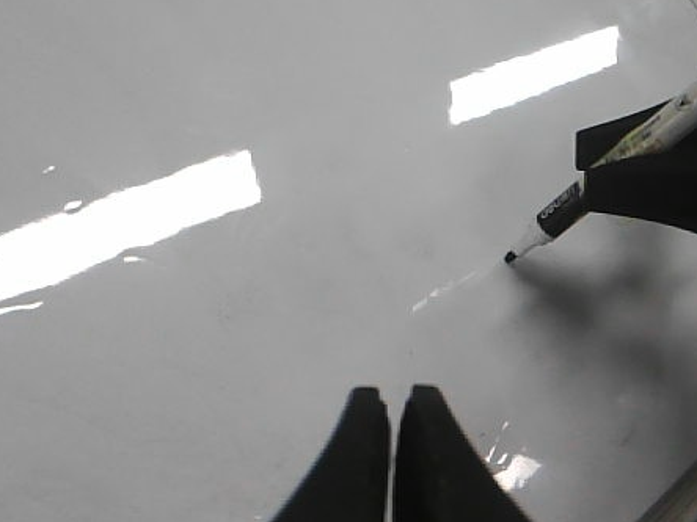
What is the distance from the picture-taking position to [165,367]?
0.293 metres

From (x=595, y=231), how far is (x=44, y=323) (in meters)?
0.279

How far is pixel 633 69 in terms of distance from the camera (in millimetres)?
489

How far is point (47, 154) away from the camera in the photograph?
30.5 centimetres

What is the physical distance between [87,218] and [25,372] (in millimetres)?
62

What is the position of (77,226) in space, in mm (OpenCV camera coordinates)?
(-102, -13, 300)

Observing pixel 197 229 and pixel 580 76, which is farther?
pixel 580 76

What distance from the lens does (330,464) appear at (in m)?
0.089

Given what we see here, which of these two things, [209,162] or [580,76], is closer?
[209,162]

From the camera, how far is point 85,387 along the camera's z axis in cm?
28.0

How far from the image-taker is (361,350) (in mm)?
329

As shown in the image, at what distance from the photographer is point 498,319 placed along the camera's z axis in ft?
1.198

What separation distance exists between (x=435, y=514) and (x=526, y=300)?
0.308 metres

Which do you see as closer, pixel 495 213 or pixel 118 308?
pixel 118 308

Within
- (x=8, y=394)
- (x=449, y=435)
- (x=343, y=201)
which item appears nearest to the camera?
(x=449, y=435)

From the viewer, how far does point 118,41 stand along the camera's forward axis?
33.6 centimetres

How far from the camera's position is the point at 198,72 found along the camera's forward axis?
13.66 inches

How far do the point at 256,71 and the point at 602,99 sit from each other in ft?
0.735

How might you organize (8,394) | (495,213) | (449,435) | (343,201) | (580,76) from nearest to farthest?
(449,435)
(8,394)
(343,201)
(495,213)
(580,76)

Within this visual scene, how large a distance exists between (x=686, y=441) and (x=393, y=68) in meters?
0.239

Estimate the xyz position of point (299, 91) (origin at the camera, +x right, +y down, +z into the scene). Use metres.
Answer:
(-0.024, -0.081, 0.367)

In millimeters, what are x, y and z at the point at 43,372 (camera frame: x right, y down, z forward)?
(-104, 38, 276)

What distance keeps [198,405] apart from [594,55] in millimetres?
334
